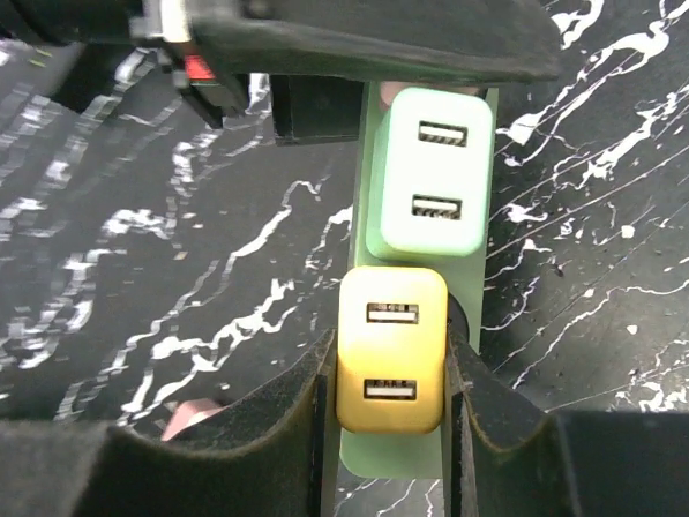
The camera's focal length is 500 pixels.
Query: How wide is the end yellow plug from the gripper's point of view?
Result: around 2.6 cm
Query: What's the end-to-end length of the end yellow plug?
Result: around 3.9 cm
